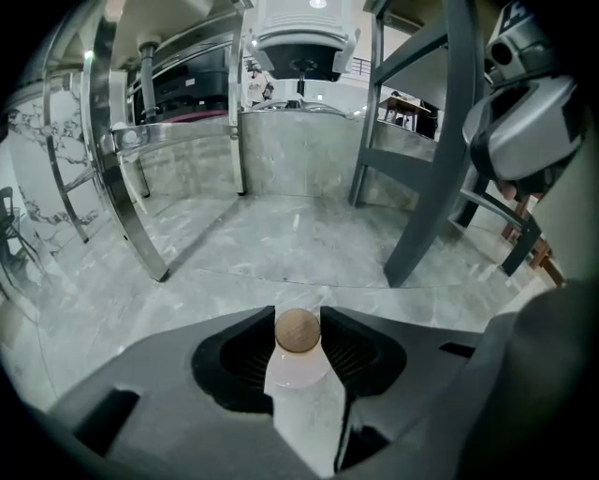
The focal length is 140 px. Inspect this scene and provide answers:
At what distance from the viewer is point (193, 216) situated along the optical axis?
0.418 metres

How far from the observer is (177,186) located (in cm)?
57.9

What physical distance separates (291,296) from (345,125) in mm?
528

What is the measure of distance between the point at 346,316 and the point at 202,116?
967 millimetres

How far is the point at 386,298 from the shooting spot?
21.6 cm

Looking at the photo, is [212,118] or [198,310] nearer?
[198,310]

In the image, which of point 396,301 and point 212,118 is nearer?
point 396,301

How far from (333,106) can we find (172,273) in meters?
0.985

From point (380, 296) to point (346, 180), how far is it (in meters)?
0.437

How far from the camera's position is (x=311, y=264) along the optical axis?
0.278 metres

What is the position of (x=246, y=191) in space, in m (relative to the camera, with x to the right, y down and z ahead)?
(-0.227, -0.186, 0.572)

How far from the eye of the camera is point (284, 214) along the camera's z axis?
443 mm

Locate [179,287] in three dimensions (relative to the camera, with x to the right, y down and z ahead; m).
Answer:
(-0.225, 0.097, 0.210)

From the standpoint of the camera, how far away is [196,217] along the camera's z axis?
414 mm

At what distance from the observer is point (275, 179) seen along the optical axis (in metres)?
0.541

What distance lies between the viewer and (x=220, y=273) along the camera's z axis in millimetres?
248

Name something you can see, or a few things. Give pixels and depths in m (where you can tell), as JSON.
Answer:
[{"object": "floor", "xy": [282, 246], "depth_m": 0.321}, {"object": "cork cap", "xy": [297, 329]}]
